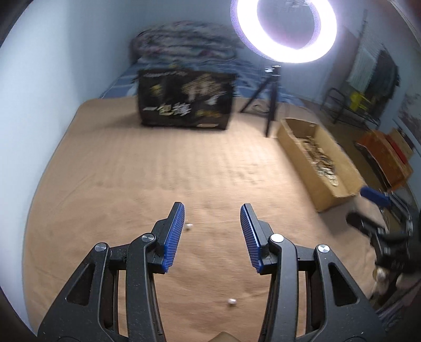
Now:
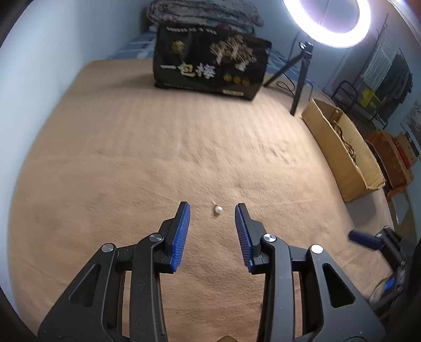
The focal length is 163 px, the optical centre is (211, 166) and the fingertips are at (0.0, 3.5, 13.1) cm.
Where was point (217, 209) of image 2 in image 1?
[188, 225]
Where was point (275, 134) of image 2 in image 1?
[245, 158]
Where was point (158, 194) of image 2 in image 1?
[144, 215]
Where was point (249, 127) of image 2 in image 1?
[219, 155]
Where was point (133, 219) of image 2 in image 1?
[126, 234]
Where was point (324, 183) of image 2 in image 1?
[293, 197]
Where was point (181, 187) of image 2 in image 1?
[161, 210]
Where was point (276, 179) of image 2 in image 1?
[241, 199]
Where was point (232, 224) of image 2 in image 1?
[201, 237]
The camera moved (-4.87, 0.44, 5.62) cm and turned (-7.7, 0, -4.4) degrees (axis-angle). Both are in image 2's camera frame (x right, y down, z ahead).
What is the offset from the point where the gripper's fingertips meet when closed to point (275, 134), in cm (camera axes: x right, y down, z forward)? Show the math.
Same point in image 1: (245, 158)
Lens distortion: too large to triangulate
Estimated depth ~ 29.8 cm
Right of the camera ~ 12.8 cm
Down from the camera ~ -6.3 cm
Offset = (right, down, depth) - fingertips = (12.8, -6.3, 29.8) - (0.0, 3.5, 13.1) = (12.8, -9.8, 16.7) cm
Is that point where the fingertips would close? no
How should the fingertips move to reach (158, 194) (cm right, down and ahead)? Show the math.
Same point in image 1: (144, 215)
Lens distortion: too large to triangulate
Estimated depth ~ 18.7 cm
Right of the camera ~ -6.3 cm
Down from the camera ~ 3.5 cm
Offset = (right, down, depth) - fingertips = (-6.3, 3.5, 18.7) - (0.0, 3.5, 13.1) = (-6.3, 0.0, 5.6) cm
Is that point where the fingertips would close? no
